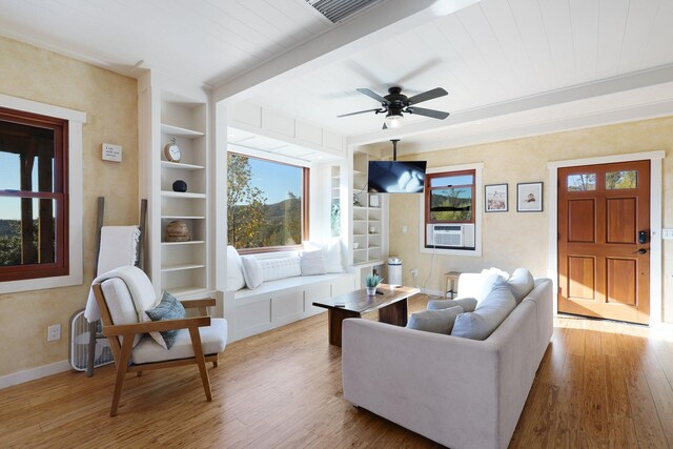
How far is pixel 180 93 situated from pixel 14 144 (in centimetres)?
132

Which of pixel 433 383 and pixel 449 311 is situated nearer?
pixel 433 383

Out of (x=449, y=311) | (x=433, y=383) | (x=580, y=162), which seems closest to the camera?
(x=433, y=383)

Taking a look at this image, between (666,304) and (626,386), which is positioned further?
(666,304)

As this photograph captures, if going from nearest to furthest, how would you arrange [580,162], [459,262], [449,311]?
[449,311]
[580,162]
[459,262]

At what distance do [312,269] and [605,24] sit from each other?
12.9 ft

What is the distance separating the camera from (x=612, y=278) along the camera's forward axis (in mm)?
4156

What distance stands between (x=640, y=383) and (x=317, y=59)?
137 inches

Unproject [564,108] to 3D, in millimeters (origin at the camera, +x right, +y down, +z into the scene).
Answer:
(2606, -1324, 3887)

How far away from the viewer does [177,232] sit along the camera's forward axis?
10.7ft

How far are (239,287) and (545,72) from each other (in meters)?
3.73

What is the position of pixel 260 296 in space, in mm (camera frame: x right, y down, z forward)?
(-846, 794, 3770)

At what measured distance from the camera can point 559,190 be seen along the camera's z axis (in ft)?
14.7

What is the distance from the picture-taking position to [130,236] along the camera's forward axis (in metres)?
2.82

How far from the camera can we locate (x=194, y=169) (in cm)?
356

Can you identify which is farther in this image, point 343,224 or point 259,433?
point 343,224

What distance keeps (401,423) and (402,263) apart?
4071 millimetres

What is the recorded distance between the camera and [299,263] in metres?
4.92

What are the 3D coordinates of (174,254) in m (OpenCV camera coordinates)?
(-1.66, 0.31, 3.47)

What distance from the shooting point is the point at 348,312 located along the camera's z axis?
329 cm

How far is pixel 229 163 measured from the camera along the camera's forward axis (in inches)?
173

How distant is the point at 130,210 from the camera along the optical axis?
313 cm

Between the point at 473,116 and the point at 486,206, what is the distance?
5.45 feet
